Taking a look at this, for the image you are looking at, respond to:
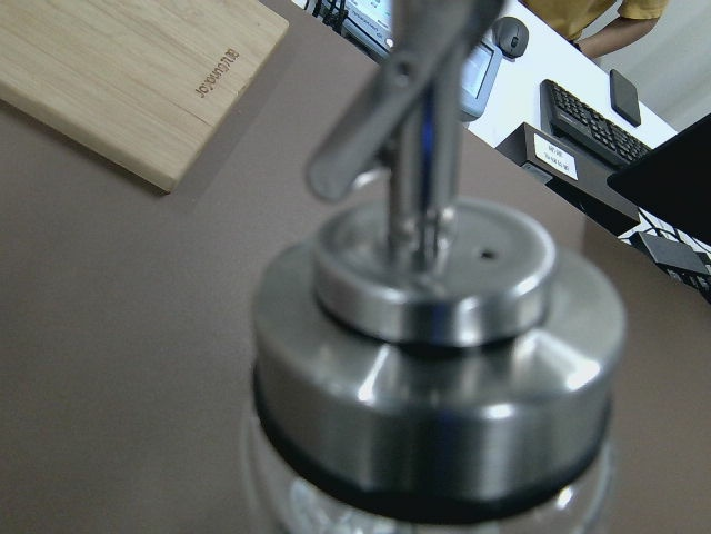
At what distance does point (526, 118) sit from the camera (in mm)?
891

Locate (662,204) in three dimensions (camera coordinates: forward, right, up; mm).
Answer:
(653, 389, 78)

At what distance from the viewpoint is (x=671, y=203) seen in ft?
2.131

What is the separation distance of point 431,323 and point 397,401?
25 millimetres

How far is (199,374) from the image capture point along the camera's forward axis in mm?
324

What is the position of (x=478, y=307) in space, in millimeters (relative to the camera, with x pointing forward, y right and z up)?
(156, 37, -13)

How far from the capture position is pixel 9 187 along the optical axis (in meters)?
0.320

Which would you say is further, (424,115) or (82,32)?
(82,32)

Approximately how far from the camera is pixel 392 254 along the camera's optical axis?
0.171 metres

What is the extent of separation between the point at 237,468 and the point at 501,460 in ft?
0.674

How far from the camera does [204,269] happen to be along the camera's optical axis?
359 millimetres

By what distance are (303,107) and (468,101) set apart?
368 millimetres

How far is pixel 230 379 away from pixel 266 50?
30.2cm

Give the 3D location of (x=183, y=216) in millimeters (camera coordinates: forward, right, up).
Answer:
(370, -124, 35)

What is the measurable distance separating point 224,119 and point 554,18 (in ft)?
4.049

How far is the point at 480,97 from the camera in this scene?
786 mm

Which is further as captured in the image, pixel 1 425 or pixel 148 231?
pixel 148 231

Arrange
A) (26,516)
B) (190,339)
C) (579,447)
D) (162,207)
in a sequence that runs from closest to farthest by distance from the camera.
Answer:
(579,447) < (26,516) < (190,339) < (162,207)

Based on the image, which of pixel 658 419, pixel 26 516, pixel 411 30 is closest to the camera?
pixel 411 30

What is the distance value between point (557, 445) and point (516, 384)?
0.027 metres

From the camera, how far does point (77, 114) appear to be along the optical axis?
13.66 inches

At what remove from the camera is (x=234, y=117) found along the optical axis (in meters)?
0.436
